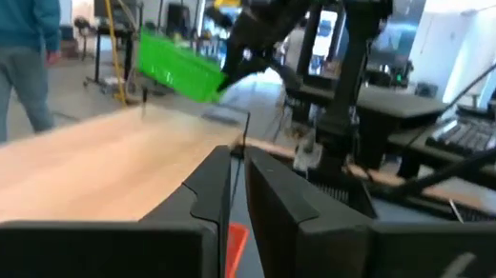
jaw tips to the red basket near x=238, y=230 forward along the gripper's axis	22 centimeters.
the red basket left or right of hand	Right.
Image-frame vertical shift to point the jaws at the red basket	Down.
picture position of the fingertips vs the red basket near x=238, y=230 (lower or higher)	Higher.
